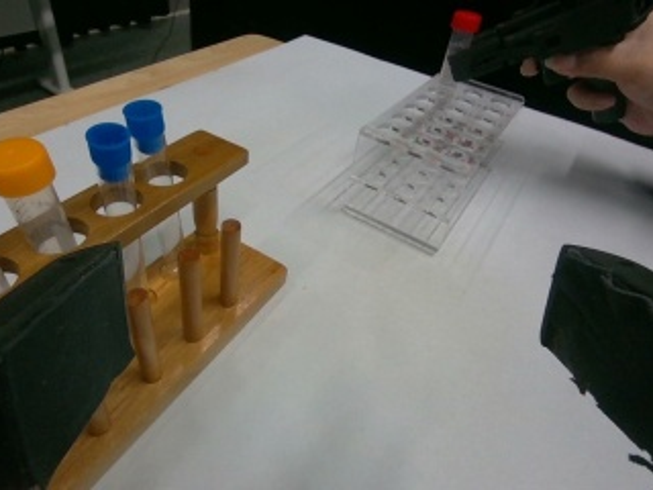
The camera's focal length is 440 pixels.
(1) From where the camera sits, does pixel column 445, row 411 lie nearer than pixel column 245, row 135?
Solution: Yes.
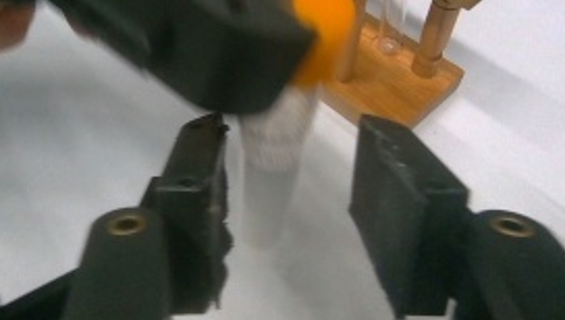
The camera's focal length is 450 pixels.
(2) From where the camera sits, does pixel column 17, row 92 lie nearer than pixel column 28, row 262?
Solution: No.
